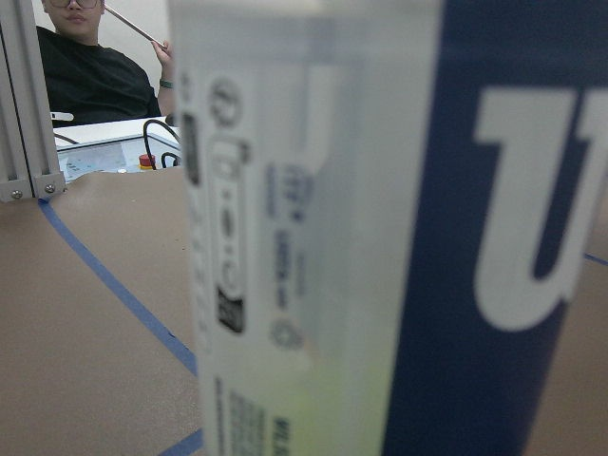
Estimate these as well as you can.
Query: Report the depth value at point column 245, row 331. Tell me briefly.
Result: About 9.0 centimetres from the camera.
Query: Report the depth value at point column 253, row 44. Tell me briefly.
Result: About 7.3 centimetres from the camera.
Query: Report the depth value at point column 584, row 149. Tell me briefly.
Result: About 8.9 centimetres from the camera.
Query: Report the depth value at point column 215, row 320. Tell me briefly.
Result: About 9.8 centimetres from the camera.
Query: Report the depth value at point column 423, row 303. Tell me briefly.
Result: About 7.8 centimetres from the camera.
Query: Report the depth value at point column 313, row 25. Tell me briefly.
Result: About 6.8 centimetres from the camera.
